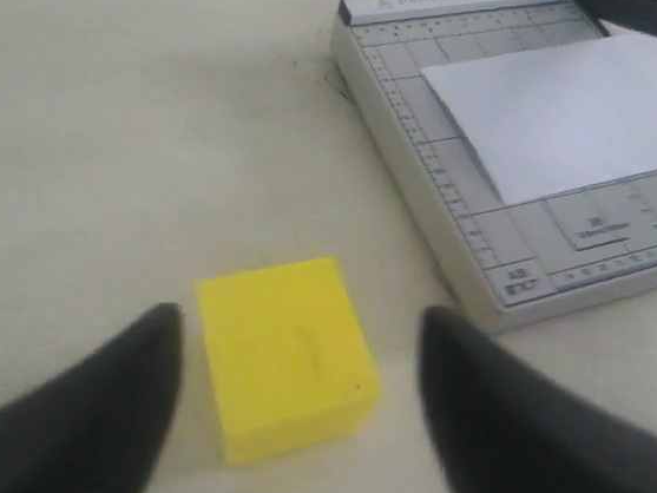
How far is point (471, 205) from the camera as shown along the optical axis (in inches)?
12.06

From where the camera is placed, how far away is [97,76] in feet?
1.194

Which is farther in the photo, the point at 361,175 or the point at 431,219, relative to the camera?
the point at 361,175

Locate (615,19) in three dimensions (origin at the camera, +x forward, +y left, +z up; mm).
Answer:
(403, -197, 157)

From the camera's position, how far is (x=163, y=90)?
36.6 centimetres

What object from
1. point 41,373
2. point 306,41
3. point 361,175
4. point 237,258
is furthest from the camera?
point 306,41

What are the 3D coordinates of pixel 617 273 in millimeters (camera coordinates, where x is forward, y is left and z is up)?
(300, -145, -13)

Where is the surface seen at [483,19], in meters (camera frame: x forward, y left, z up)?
(0.393, -0.105, 0.154)

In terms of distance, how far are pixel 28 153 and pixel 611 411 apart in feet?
1.103

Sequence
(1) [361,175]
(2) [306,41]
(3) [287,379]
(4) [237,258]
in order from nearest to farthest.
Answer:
(3) [287,379]
(4) [237,258]
(1) [361,175]
(2) [306,41]

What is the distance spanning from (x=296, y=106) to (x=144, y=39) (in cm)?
11.7

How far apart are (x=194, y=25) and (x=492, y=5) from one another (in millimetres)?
208

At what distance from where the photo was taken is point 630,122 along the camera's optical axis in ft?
1.186

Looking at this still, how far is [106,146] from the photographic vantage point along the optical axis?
336 millimetres

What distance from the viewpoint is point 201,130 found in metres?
0.352

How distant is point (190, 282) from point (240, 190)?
0.211ft

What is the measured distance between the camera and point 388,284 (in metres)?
0.313

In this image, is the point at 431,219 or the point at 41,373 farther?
the point at 431,219

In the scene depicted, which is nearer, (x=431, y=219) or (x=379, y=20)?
(x=431, y=219)

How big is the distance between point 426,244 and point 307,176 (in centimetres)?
8.0

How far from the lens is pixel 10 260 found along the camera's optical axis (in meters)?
0.292

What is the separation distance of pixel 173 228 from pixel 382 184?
0.410 feet

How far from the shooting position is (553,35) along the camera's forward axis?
399 millimetres
